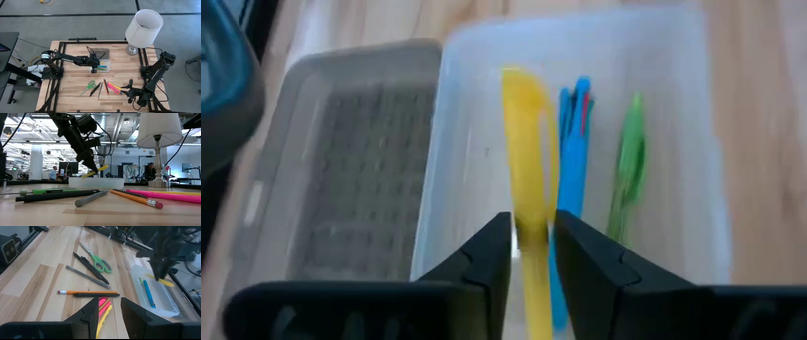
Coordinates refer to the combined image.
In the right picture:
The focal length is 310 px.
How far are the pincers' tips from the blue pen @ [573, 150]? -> 0.071 m, roughly.
